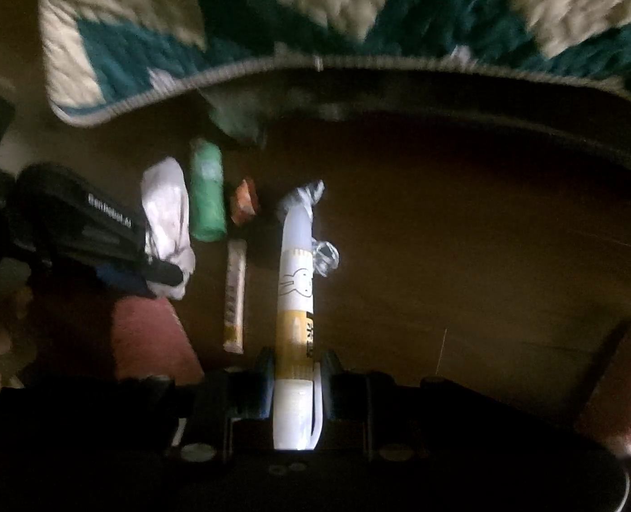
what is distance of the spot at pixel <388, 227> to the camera 41 centimeters.
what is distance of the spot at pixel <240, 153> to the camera 49 centimeters.
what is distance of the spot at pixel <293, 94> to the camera 35 centimeters.
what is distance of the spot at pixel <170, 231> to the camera 24 centimeters.
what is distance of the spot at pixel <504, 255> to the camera 36 centimeters.
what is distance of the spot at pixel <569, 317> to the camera 32 centimeters.
